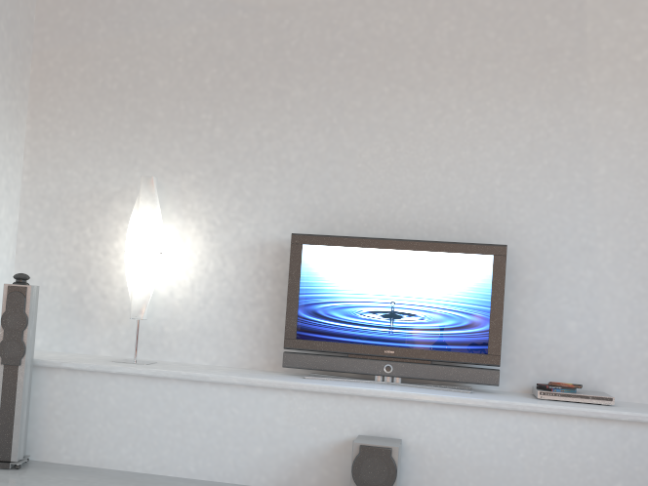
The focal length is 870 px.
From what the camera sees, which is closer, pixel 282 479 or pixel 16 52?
pixel 282 479

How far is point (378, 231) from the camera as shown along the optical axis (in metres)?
5.79

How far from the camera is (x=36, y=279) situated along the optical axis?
241 inches

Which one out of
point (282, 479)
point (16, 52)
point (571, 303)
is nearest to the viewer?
point (282, 479)

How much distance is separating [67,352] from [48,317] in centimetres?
30

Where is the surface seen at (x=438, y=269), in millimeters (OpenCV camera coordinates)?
(715, 169, 5478)

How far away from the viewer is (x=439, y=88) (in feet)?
19.1

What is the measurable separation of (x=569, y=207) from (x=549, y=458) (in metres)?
1.62

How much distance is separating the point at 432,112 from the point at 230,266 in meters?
1.70

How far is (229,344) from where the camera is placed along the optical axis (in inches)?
231

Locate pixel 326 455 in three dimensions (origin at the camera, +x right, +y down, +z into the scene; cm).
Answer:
(1, 126, 513)

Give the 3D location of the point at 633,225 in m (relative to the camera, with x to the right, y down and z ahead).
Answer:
(1.94, -0.11, 5.57)

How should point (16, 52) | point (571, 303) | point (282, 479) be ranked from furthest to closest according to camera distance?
1. point (16, 52)
2. point (571, 303)
3. point (282, 479)

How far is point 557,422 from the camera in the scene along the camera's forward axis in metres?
4.96

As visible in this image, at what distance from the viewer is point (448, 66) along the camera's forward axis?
581 centimetres

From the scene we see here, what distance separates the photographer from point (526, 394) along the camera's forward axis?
17.9 feet

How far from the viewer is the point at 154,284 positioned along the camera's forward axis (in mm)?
5657

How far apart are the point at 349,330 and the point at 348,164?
3.72 feet

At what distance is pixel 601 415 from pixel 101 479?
2.88 m

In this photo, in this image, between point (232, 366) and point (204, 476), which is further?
point (232, 366)

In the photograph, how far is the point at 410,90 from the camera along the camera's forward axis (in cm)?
583

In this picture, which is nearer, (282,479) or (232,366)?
(282,479)

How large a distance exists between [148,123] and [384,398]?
8.43 ft
